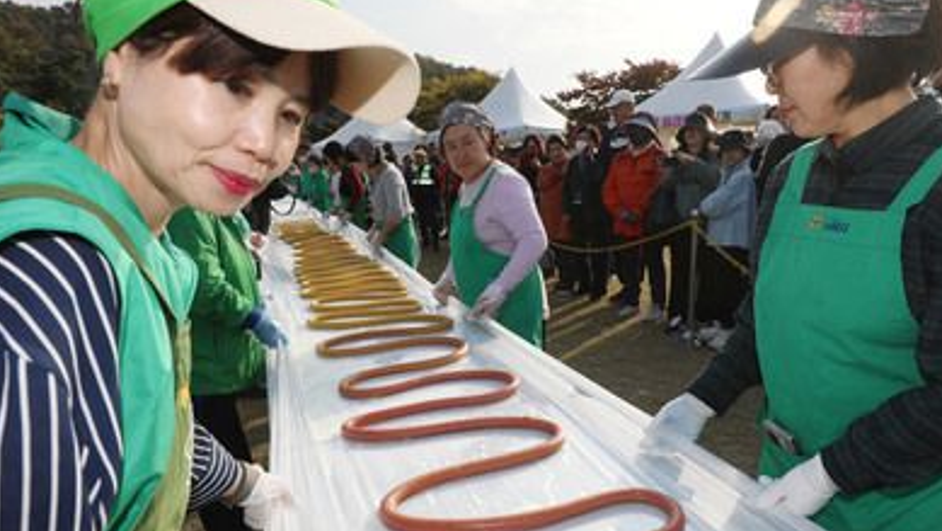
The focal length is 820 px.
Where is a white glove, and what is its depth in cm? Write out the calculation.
Position in the image: (800, 490)
Edges: (754, 505), (831, 478)
Apparent span = sqrt((831 - 754)^2 + (505 - 478)^2) = 82 px
Real span: about 10.0 cm
Distance = focal length * real span / apparent span = 820 * 10.0 / 82 = 100.0 cm
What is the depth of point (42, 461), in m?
0.517
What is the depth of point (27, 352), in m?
0.523
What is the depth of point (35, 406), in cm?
51.5
